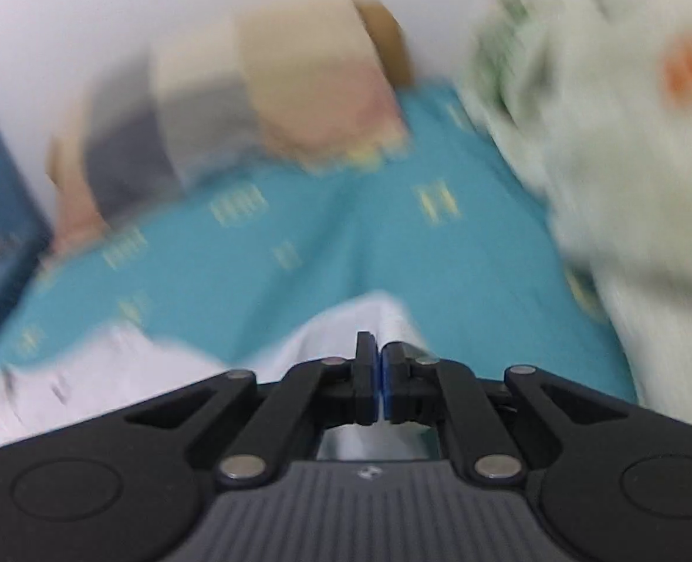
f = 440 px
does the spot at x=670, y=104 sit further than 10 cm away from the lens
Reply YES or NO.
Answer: YES.
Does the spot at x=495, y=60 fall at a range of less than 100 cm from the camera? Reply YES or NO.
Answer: YES.
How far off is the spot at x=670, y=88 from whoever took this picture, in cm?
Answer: 14.5 cm.
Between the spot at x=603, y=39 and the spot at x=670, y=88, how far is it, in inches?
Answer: 3.2 in.
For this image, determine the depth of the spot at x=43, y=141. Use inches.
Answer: 35.5 in.
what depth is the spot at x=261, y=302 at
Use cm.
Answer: 40.7 cm.
